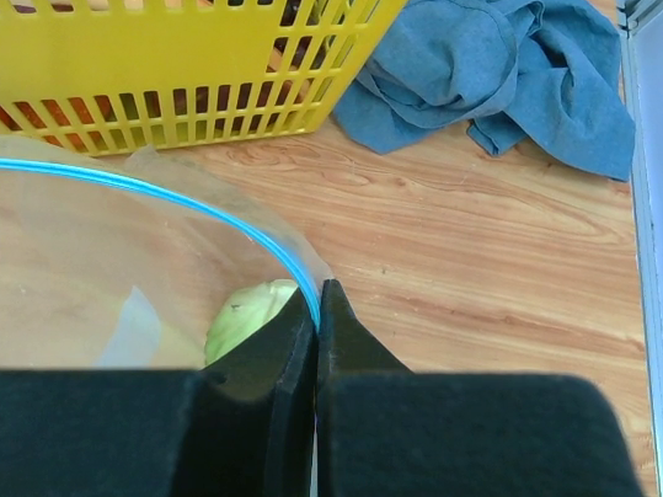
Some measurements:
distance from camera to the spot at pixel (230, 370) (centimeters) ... 8.0
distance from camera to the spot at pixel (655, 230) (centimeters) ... 52.0
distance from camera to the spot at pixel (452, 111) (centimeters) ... 41.1
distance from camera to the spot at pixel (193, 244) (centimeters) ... 39.1
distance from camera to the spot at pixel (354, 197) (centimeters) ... 43.6
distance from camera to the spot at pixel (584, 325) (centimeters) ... 44.9
